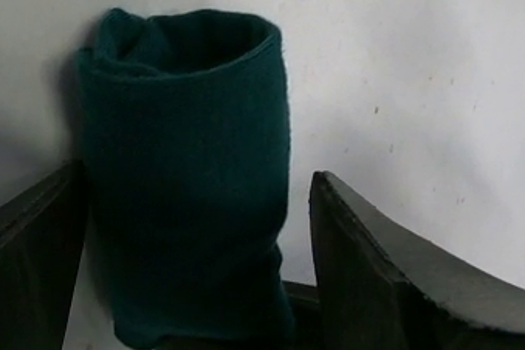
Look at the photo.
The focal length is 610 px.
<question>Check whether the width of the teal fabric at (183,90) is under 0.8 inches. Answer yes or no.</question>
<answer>no</answer>
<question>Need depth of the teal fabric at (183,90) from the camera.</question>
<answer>12.4 centimetres</answer>
